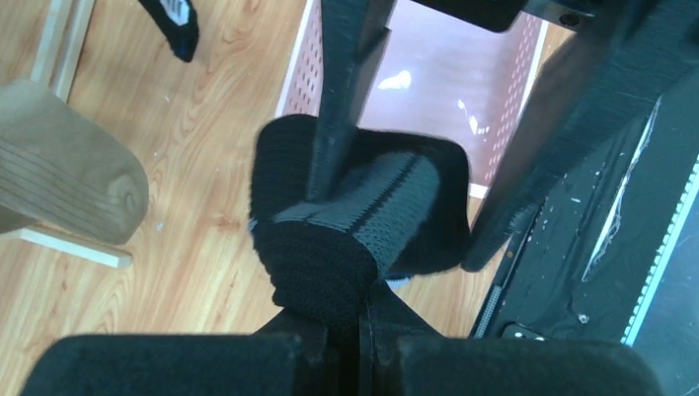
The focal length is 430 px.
The camera is separated from pixel (663, 46) by 8.1 centimetres.
Between pixel (5, 252) and the basket located at (297, 60), the distance is 42.4 centimetres.
Pixel (368, 289) lies at roughly 10.2 centimetres from the camera.
The 3D distance between pixel (663, 46) and pixel (686, 318) comes to 43.9 centimetres.
From the lens, the basket located at (297, 60) is about 39.2 centimetres away.
The segment joining pixel (368, 289) and pixel (612, 231) has a length of 40.3 centimetres.
